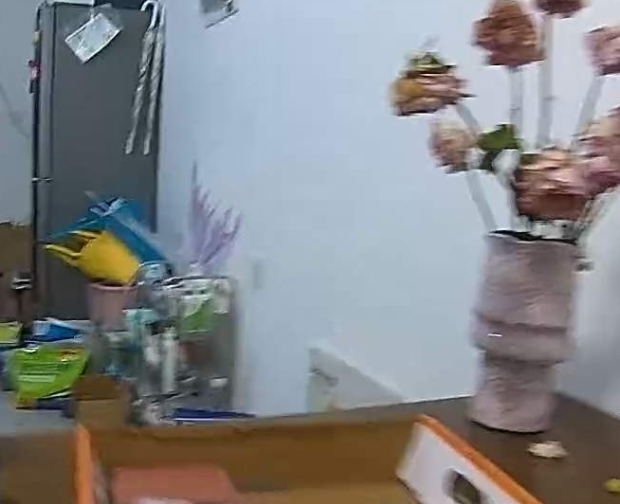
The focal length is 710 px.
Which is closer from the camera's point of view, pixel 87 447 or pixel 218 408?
pixel 87 447

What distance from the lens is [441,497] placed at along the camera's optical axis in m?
0.599

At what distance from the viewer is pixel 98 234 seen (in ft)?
9.163

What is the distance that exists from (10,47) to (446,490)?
14.929 ft

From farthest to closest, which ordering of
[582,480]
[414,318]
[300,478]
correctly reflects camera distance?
[414,318], [582,480], [300,478]

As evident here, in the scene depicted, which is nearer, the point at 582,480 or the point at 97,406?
the point at 582,480

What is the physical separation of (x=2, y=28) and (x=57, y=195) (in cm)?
202.5

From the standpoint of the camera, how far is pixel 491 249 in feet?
2.794

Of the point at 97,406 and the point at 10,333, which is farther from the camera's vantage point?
the point at 10,333

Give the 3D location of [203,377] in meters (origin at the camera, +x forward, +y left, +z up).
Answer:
(2.316, 0.353, -0.417)

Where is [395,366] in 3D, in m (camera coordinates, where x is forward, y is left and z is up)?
(1.488, -0.185, -0.237)

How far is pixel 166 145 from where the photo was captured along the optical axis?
9.940 feet

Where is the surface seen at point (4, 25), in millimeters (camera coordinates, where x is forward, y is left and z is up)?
(4276, 1967, 1585)

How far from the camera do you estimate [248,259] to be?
222.2 centimetres

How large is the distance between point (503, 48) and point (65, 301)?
2.775 metres

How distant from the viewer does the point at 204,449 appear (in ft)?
1.961

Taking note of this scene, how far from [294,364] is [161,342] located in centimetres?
56.8

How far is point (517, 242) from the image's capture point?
81.3cm

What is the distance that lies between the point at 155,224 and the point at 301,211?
4.718 ft

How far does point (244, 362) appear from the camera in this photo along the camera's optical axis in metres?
2.256

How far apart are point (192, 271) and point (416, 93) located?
7.091ft

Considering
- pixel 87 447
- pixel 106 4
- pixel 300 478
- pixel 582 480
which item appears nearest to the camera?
pixel 87 447

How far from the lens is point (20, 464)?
0.625 metres
